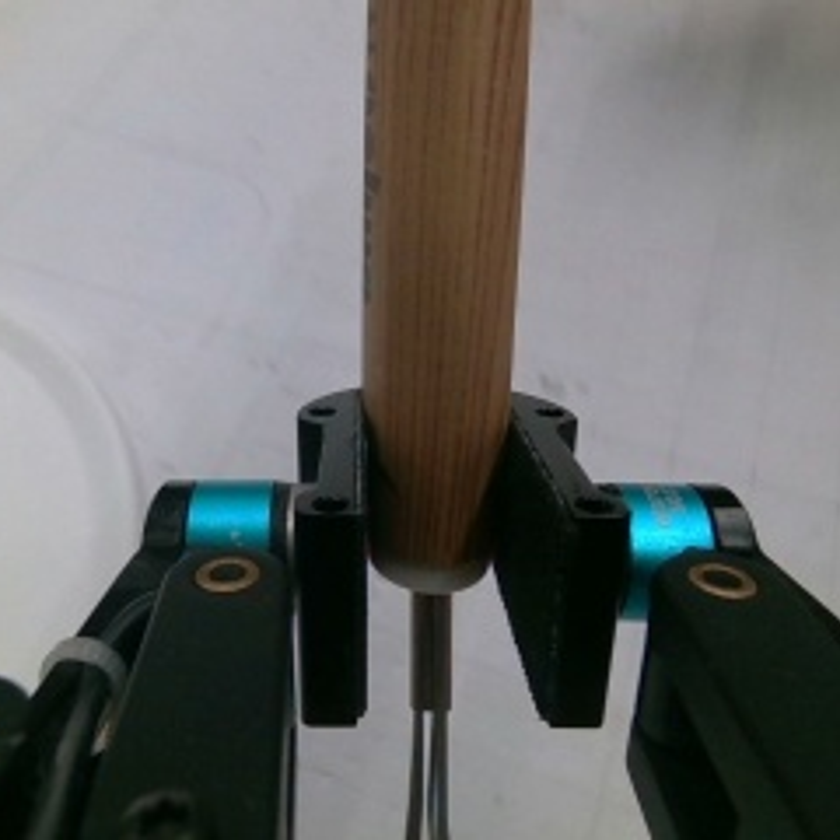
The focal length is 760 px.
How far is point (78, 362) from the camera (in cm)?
24.8
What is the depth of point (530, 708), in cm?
19.5
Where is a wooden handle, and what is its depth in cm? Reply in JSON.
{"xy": [446, 43], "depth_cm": 7.8}
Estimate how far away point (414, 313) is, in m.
0.09
